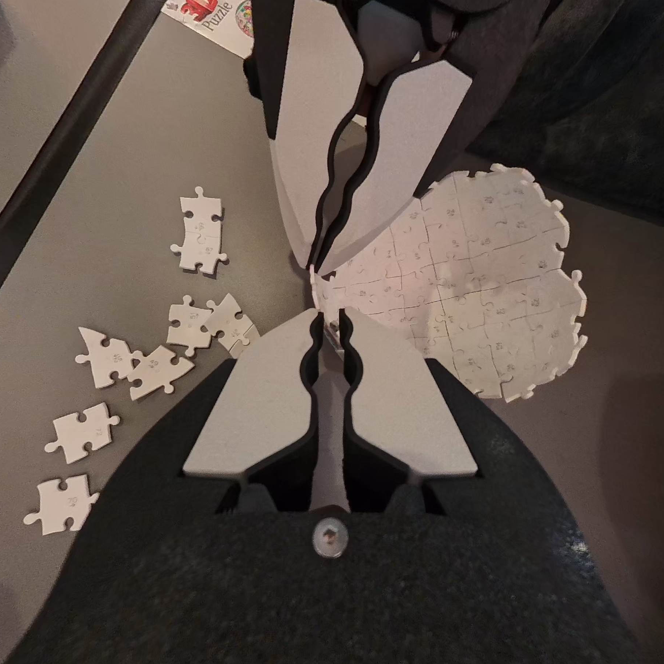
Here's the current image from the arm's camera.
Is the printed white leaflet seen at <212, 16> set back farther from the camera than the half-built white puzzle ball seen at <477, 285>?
yes
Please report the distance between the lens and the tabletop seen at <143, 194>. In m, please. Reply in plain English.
Approximately 0.216m.
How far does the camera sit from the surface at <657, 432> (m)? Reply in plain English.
0.247m, roughly.
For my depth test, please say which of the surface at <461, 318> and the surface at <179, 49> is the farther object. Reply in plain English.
The surface at <179, 49>, by depth.
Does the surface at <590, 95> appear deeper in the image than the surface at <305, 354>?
yes
